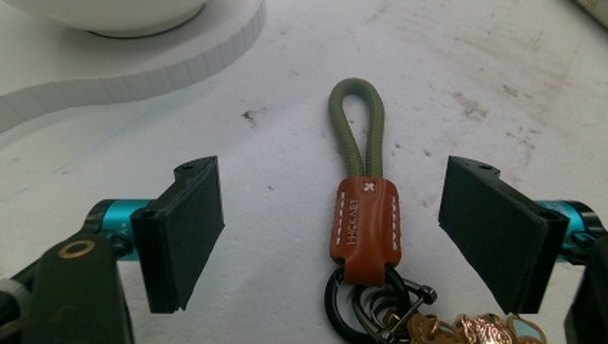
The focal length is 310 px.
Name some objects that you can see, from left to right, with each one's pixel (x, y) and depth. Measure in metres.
- white round tray: [48, 66]; 0.151 m
- green cord leather keychain: [366, 237]; 0.106 m

